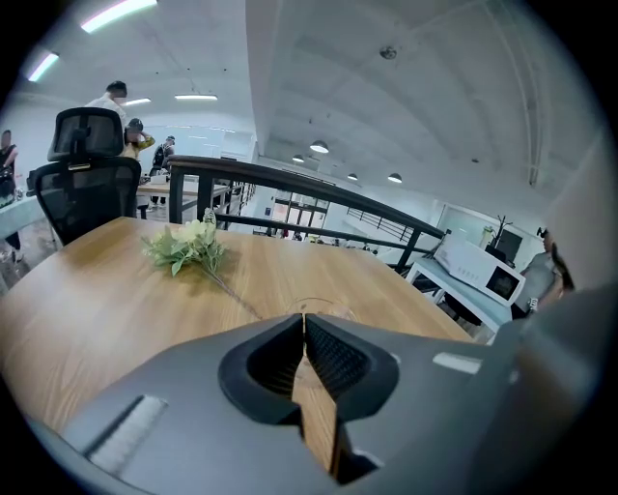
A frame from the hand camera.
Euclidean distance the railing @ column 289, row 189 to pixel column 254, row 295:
0.50 metres
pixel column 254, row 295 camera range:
0.27 metres
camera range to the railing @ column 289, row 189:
0.63 metres
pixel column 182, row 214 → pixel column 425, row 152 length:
6.59 metres
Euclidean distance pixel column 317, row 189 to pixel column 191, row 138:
5.48 metres
